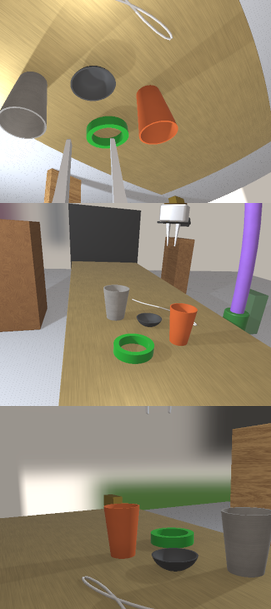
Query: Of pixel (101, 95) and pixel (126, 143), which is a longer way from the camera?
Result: Pixel (126, 143) lies farther out.
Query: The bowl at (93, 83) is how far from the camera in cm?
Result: About 40.5 centimetres from the camera.
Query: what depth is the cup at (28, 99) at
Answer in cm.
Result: Somewhere near 30.6 centimetres.
